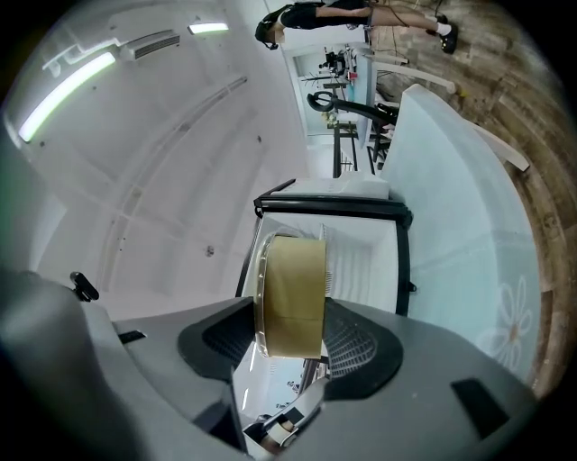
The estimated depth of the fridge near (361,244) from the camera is 50.6 cm.
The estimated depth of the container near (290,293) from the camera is 9.6 cm.
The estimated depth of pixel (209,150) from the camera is 232.6 cm.
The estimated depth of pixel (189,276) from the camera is 206.6 cm.
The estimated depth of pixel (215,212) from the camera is 262.1 cm.
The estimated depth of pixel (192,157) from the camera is 200.8 cm.
